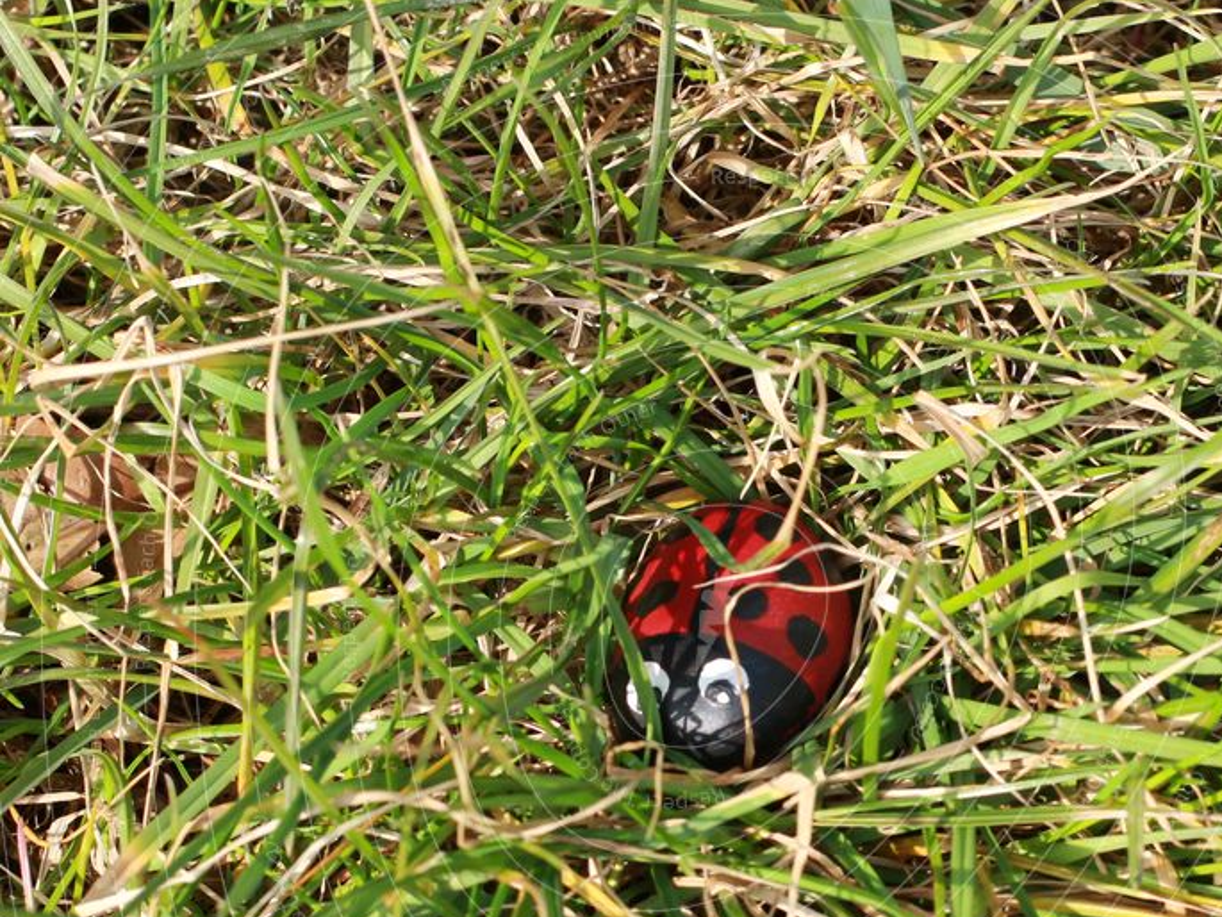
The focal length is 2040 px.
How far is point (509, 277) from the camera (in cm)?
49.3
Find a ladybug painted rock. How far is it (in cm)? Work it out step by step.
Location: (732, 637)
Opposite edges: (685, 751), (785, 512)
Apparent size = √((785 - 685)² + (751 - 512)²) = 259 px
True size ≈ 6.0 cm
Distance = focal length · true size / apparent size = 2040 · 6.0 / 259 = 47.3 cm
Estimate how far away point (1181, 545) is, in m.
0.49
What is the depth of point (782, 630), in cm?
47.0
